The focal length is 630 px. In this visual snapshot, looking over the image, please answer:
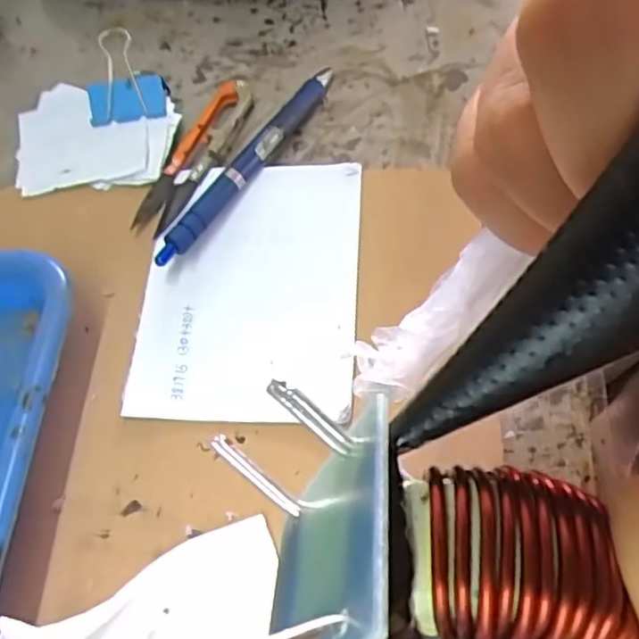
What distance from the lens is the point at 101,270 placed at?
0.979ft

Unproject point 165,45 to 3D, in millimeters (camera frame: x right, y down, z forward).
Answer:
(-90, -160, 371)

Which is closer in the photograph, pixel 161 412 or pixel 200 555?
pixel 200 555

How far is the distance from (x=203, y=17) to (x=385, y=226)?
6.89 inches

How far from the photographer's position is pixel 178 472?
0.830 feet

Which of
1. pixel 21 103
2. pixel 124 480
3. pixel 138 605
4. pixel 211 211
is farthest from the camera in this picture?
pixel 21 103

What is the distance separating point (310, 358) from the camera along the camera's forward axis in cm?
26.5

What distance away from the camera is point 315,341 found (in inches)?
10.51

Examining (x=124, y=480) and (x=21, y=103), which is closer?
(x=124, y=480)

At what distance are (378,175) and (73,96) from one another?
172 millimetres

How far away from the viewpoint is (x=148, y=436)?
26.0 centimetres

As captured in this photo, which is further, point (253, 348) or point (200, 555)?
point (253, 348)

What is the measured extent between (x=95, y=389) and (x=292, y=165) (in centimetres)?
14.0

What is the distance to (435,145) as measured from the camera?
0.319 m

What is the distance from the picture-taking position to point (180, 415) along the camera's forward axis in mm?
262

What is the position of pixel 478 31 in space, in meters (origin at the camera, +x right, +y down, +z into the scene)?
(0.088, -0.158, 0.349)

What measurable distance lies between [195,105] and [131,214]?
0.280 feet

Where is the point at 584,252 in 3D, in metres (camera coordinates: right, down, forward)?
(0.030, -0.008, 0.072)

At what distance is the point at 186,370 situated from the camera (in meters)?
0.271

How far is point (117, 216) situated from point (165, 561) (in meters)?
0.165

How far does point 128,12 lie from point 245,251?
0.661ft

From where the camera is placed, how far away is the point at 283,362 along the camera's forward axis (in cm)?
26.6

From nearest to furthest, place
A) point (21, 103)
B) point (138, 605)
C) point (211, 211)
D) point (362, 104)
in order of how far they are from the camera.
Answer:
point (138, 605)
point (211, 211)
point (362, 104)
point (21, 103)
